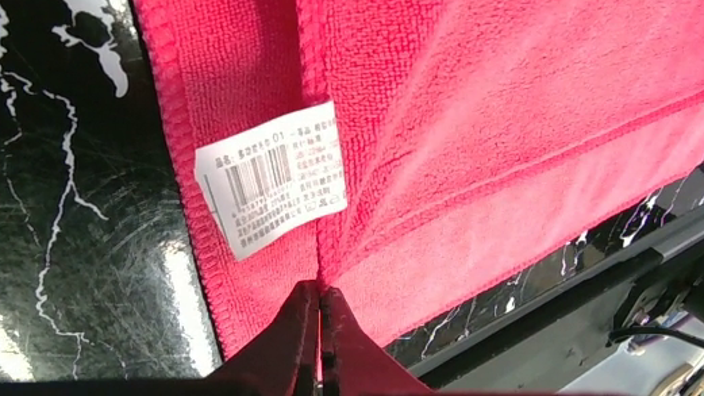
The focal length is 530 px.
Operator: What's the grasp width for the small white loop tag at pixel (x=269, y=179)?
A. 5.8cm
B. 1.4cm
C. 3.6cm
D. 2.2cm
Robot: C
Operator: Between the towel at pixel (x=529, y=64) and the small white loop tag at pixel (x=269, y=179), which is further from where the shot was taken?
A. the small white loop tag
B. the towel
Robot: B
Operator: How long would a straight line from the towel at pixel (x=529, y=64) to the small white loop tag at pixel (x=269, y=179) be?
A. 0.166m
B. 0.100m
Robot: B
